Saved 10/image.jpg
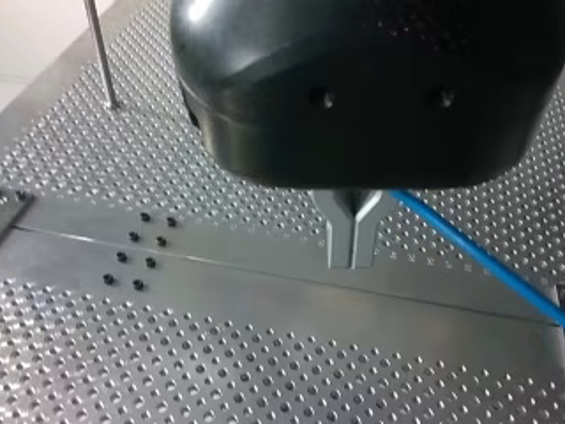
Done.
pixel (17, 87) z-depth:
195.9 cm
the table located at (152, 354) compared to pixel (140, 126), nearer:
the table located at (152, 354)
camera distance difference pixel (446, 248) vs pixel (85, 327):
8.4 cm
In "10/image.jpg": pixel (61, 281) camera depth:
53.8 cm
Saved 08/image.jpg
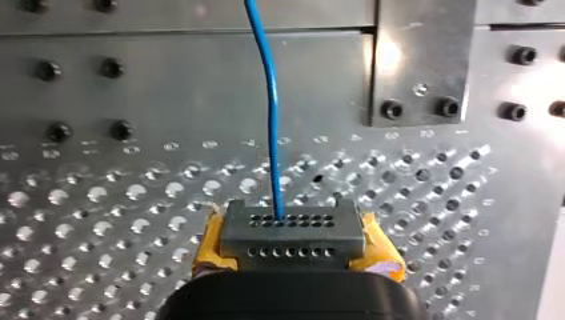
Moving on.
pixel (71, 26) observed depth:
18.8 cm
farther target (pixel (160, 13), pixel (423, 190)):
pixel (423, 190)
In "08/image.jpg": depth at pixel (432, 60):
20.7 cm
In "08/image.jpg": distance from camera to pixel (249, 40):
19.9 cm
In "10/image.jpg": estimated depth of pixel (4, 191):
62.0 cm
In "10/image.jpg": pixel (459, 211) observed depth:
62.8 cm
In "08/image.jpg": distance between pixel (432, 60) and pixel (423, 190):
7.3 cm
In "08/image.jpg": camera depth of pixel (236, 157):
21.6 cm
